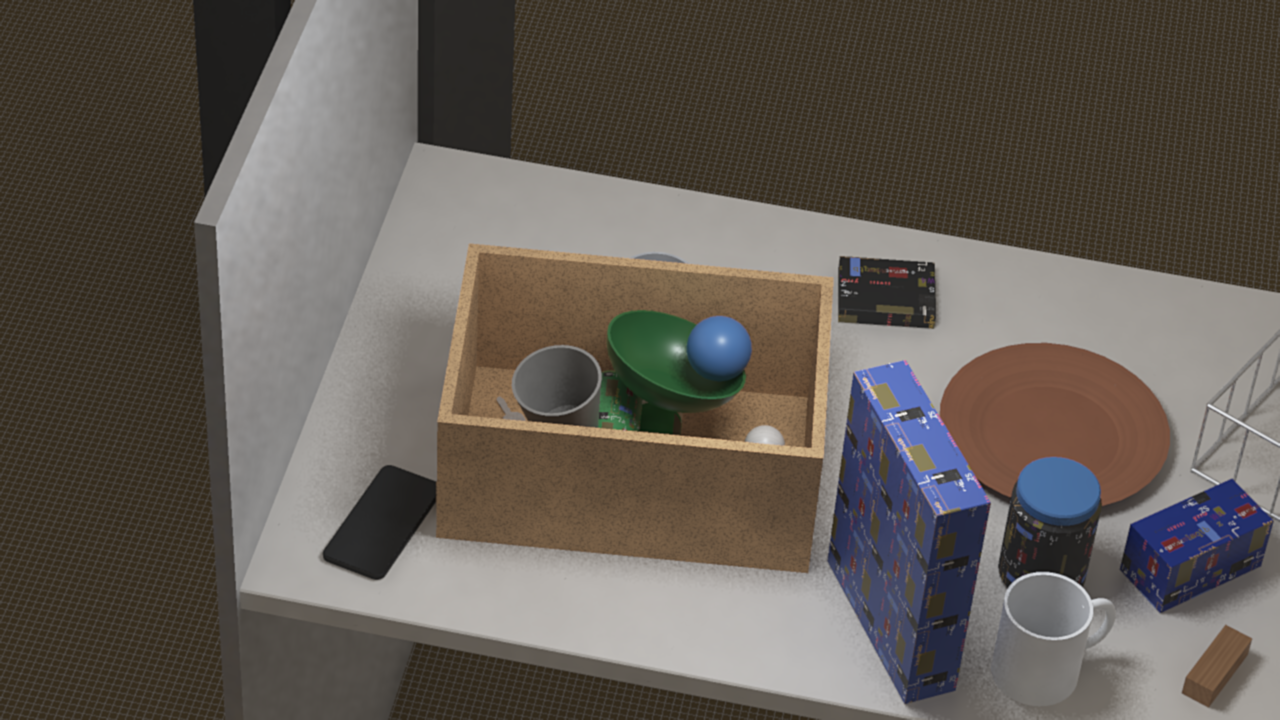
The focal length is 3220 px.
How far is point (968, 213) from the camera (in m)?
5.016
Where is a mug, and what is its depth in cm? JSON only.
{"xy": [1045, 637], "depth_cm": 309.6}
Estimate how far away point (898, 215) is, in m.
5.005
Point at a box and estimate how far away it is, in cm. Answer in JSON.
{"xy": [1196, 545], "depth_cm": 323.1}
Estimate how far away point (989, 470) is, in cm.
337.0
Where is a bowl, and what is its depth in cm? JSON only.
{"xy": [663, 363], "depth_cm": 334.1}
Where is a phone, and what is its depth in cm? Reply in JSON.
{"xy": [382, 522], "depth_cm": 328.1}
